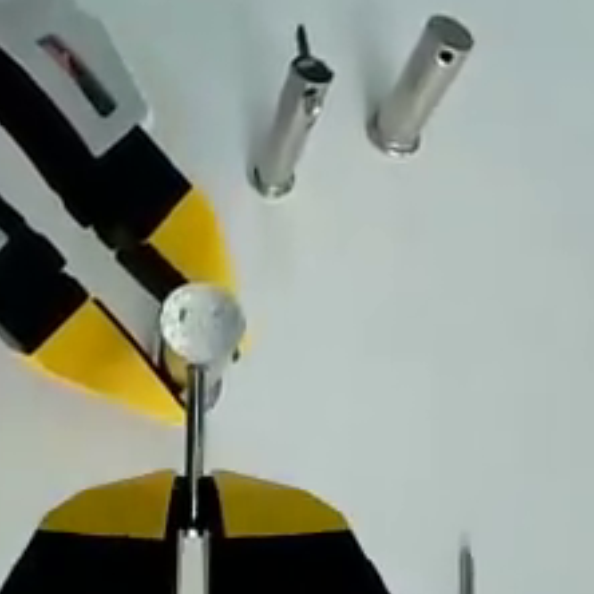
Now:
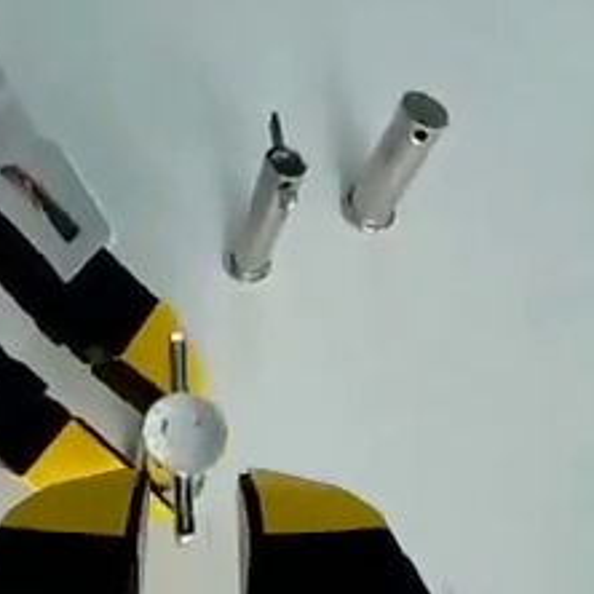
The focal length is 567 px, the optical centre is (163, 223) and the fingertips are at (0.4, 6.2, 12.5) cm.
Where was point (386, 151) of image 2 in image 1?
[412, 77]
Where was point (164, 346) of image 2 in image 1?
[193, 230]
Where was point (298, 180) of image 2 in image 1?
[323, 87]
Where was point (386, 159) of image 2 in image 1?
[412, 85]
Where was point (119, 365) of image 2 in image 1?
[144, 249]
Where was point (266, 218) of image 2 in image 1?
[291, 128]
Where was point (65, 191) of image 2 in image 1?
[103, 66]
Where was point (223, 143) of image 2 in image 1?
[251, 68]
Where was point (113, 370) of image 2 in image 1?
[138, 257]
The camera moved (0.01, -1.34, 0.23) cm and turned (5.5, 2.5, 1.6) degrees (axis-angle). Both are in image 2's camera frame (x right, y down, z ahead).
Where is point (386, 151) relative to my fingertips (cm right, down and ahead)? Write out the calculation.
In image 1: (412, 77)
Lens distortion: too large to triangulate
Estimated depth ≈ 20.3 cm
Right of the camera ≈ 8.5 cm
Down from the camera ≈ -2.7 cm
Offset = (right, down, depth) - fingertips = (8.5, -2.7, 20.3) - (0.4, 6.2, 12.5) = (8.1, -8.9, 7.8) cm
Between the fingers? no
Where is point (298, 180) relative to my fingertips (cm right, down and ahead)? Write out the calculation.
In image 1: (323, 87)
Lens distortion: too large to triangulate
Estimated depth ≈ 16.7 cm
Right of the camera = (x - centre x) · depth / focal length = (298 - 163) · 16.7 / 567 = 4.0 cm
Down from the camera = (y - centre y) · depth / focal length = (180 - 223) · 16.7 / 567 = -1.3 cm
Offset = (right, down, depth) - fingertips = (4.0, -1.3, 16.7) - (0.4, 6.2, 12.5) = (3.6, -7.5, 4.2) cm
Between the fingers? no
